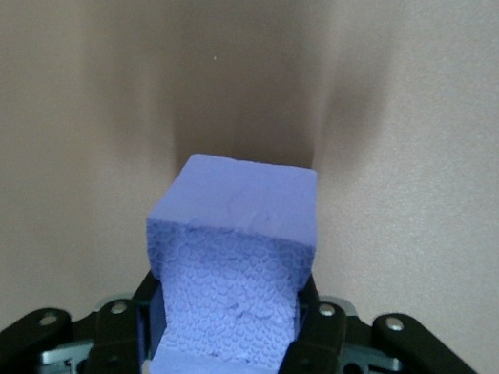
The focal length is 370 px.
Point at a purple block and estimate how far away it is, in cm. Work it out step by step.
Location: (232, 226)
Edge pixels: (149, 252), (309, 274)
Size in pixels = √((309 - 149)² + (274 - 252)²) = 162 px
Actual size ≈ 5.4 cm
Depth = focal length × actual size / size in pixels = 370 × 5.4 / 162 = 12.3 cm
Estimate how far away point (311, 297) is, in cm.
12.7
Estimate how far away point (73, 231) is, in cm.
22.5
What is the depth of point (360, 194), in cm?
17.9
